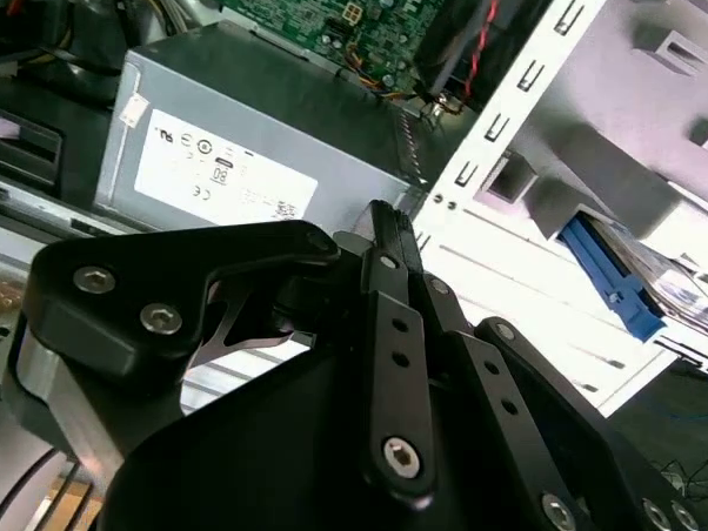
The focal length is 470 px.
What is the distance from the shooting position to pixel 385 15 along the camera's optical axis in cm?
29.8

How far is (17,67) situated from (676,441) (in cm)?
222.8

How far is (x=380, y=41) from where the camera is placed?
0.307m

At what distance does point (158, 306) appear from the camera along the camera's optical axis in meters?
0.076

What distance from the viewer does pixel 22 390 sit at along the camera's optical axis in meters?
0.081

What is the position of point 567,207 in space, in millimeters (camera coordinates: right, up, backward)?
(160, 44, -349)

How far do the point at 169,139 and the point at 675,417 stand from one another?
2063 mm

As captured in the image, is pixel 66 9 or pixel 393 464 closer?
pixel 393 464

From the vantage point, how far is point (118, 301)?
0.240 ft

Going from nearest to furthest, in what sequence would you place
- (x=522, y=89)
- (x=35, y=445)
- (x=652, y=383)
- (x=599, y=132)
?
1. (x=522, y=89)
2. (x=599, y=132)
3. (x=35, y=445)
4. (x=652, y=383)

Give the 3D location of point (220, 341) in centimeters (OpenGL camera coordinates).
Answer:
(-2.9, -1.6, -9.9)

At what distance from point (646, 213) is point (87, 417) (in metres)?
0.266

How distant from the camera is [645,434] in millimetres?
1761

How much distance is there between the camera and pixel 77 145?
0.290m

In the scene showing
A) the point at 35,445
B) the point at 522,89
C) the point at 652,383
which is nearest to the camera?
the point at 522,89

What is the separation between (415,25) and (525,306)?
27.4 cm

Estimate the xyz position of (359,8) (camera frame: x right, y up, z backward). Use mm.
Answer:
(3, 161, -288)

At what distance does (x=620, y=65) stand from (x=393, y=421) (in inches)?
13.75

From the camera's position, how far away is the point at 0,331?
1.419 ft

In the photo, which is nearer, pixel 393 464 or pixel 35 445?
pixel 393 464

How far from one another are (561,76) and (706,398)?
6.038 feet

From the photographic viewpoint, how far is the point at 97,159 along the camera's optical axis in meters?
0.285

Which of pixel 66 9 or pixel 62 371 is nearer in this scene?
pixel 62 371
